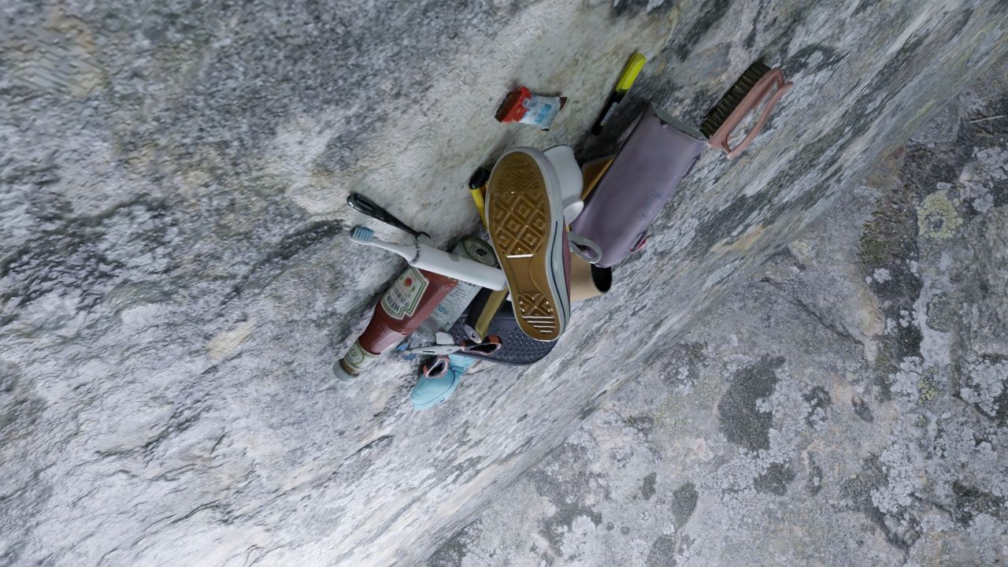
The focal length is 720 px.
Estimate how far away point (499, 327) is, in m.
1.083
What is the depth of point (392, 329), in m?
0.857
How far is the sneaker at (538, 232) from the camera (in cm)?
84.4
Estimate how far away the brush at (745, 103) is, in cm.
110.7
